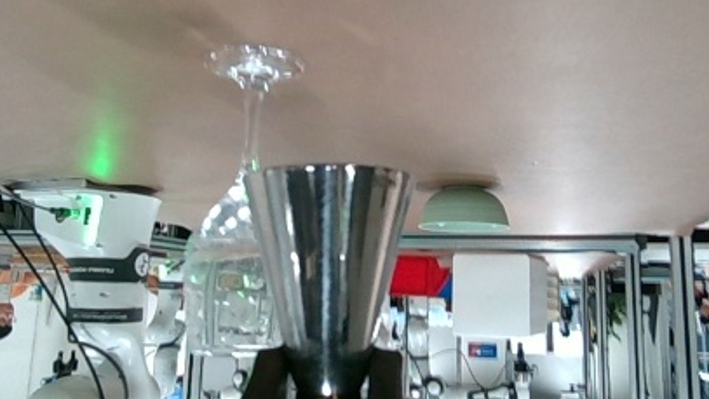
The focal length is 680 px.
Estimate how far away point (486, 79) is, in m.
0.49
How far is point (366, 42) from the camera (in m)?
0.43
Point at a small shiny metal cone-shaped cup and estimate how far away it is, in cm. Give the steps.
Pixel: (326, 220)
Edge pixels: (329, 164), (329, 394)
Span in pixels = 394 − 164 = 230 px
Physical span ≈ 5.0 cm
Distance from the camera = focal length × physical span ÷ span in pixels = 680 × 5.0 ÷ 230 = 14.8 cm
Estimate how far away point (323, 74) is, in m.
0.49
